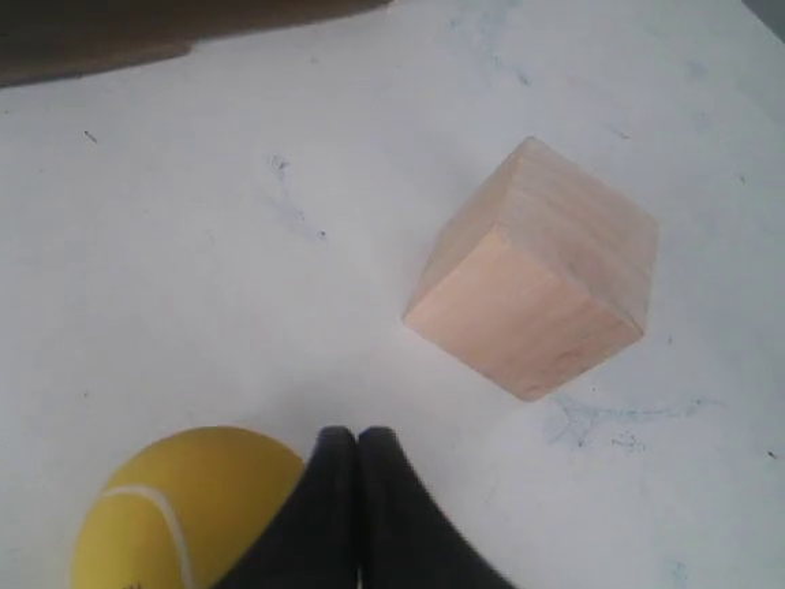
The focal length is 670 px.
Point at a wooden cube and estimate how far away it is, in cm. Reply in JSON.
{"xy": [534, 290], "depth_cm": 21.6}
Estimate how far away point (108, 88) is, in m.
0.258
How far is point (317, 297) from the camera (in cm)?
24.5
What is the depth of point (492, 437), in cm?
24.4
